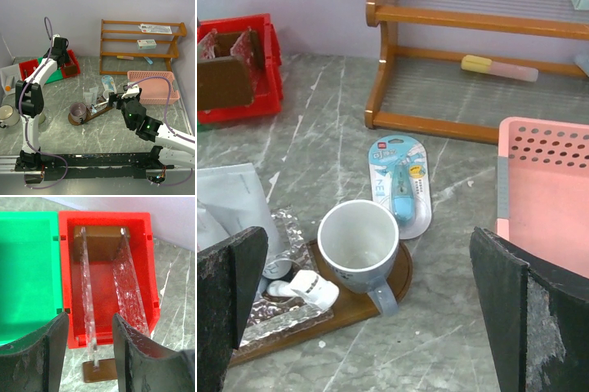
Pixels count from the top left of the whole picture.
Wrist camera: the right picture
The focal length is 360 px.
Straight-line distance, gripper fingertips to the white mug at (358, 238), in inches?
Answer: Straight-line range from the fingertips to the white mug at (358, 238): 7.7 inches.
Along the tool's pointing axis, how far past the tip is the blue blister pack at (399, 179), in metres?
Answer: Along where the gripper points, the separation between its tips and the blue blister pack at (399, 179) is 0.223 metres.
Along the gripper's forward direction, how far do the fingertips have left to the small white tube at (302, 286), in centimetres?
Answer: The fingertips would draw even with the small white tube at (302, 286) after a forward move of 0.8 centimetres.
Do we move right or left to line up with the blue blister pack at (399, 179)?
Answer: Measured against the claw, the blue blister pack at (399, 179) lies right.
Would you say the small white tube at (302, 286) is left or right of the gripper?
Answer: The small white tube at (302, 286) is positioned to the gripper's left.
